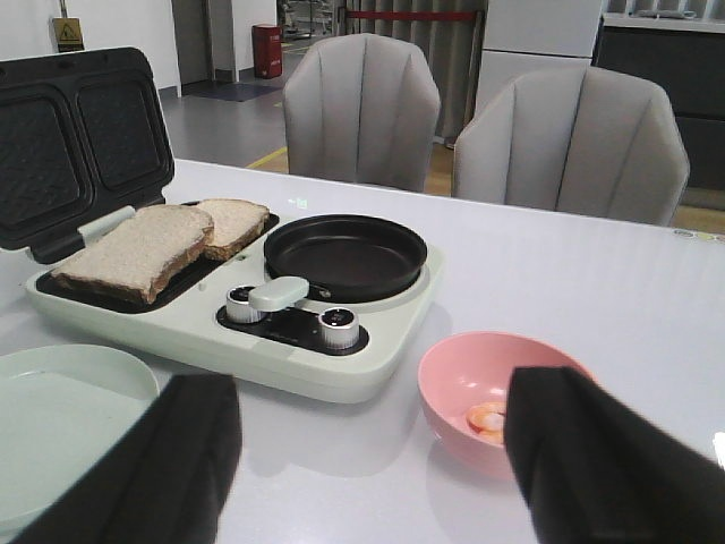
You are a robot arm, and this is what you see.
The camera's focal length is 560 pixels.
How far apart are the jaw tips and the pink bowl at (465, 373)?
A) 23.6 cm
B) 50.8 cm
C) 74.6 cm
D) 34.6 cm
D
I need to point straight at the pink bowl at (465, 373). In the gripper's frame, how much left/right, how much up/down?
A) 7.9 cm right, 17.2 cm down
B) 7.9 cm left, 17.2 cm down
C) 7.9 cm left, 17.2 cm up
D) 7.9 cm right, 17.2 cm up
A
